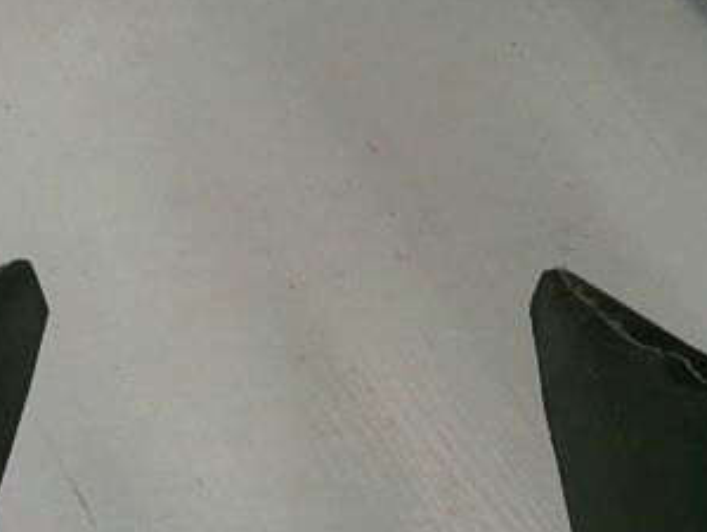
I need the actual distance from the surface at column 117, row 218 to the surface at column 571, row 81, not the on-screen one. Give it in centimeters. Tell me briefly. Just about 17.0cm.
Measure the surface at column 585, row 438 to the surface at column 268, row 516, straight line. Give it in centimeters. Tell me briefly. Around 18.2cm, point to point.
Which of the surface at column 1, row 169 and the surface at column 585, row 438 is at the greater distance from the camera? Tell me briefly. The surface at column 1, row 169, it's more distant.
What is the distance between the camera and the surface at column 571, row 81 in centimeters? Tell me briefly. About 33.7cm from the camera.
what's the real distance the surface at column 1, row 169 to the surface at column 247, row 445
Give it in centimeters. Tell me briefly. I get 13.0cm.
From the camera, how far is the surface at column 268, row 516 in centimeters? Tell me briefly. It's about 29.1cm away.
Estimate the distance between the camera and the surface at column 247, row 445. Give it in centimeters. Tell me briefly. Roughly 29.7cm.
